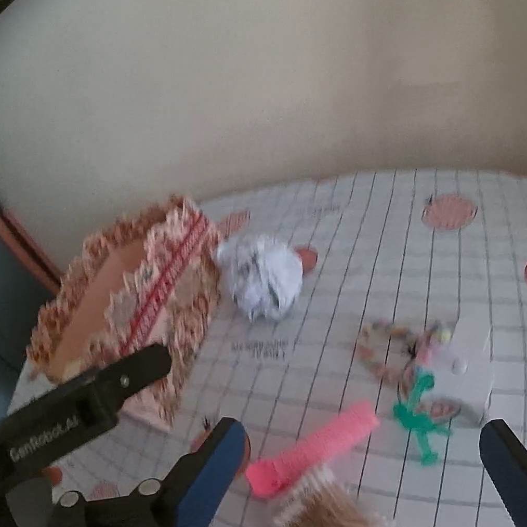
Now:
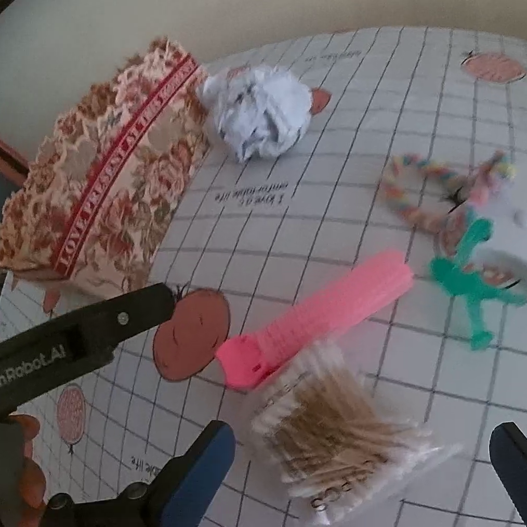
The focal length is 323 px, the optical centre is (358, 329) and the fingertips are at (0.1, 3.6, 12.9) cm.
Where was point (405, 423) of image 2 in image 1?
[377, 517]
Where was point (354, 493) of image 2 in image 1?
out of view
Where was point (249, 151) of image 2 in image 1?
[256, 313]
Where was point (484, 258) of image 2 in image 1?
[432, 398]
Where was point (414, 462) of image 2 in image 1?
out of view
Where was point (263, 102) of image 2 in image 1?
[266, 275]
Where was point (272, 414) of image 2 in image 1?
[286, 513]
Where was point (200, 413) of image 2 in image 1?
[229, 514]
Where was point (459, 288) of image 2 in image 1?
[412, 425]
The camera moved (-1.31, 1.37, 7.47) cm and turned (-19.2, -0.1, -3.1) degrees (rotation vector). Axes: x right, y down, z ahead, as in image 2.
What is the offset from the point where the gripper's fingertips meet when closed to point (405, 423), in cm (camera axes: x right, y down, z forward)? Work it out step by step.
Match in image 1: (377, 517)
Lens distortion: significant, but it mostly cancels in the depth
With the camera's turn undone = (377, 517) rotated by (19.2, 0.1, 3.1) degrees = (369, 392)
Parallax in x = 369 - 405 = -36 px
Pixels from centre = 369 - 358 = 11 px
Depth = (focal length * move right - pixels from centre * move ahead) / parallax = (323 * (-1.31) - 11 * 7.47) / (-36) = (-423.13 - 82.17) / (-36) = -505.3 / (-36) = 14.0 cm
Right of the camera = (x - centre x) * depth / focal length = (405 - 358) * 14.0 / 323 = 2.0 cm
Down from the camera = (y - centre y) * depth / focal length = (423 - 329) * 14.0 / 323 = 4.1 cm
From the fingertips = (right, down, depth) - fingertips = (2.0, 4.1, 14.0) - (0.1, 3.6, 12.9) = (1.9, 0.5, 1.1) cm
Would closing now pinch that exact spot? maybe
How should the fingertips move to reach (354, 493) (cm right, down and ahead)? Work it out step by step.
Match in image 1: out of view, so can't triangulate
Depth: about 12.1 cm
Right of the camera: about -0.2 cm
Down from the camera: about 6.8 cm
From the fingertips = (right, down, depth) - fingertips = (-0.2, 6.8, 12.1) - (0.1, 3.6, 12.9) = (-0.3, 3.2, -0.8) cm
Would closing now pinch that exact spot? no
